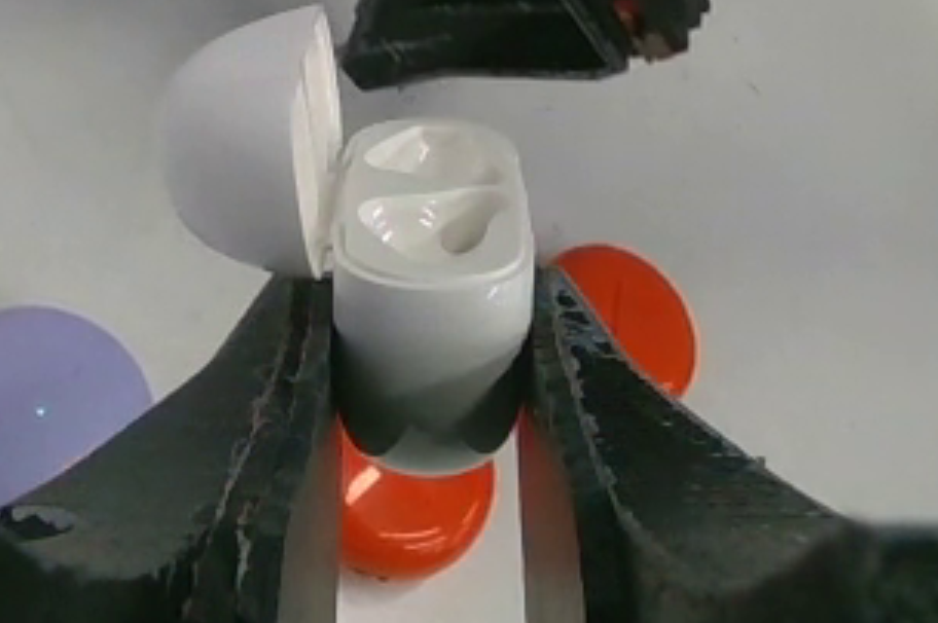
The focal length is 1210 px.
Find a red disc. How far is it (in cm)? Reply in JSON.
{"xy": [624, 288], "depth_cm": 31.7}
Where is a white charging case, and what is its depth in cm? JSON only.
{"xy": [411, 211], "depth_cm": 12.8}
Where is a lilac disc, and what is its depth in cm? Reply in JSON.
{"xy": [26, 383], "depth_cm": 23.3}
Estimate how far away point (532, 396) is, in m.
0.11
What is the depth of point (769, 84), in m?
0.43
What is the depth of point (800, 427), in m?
0.35
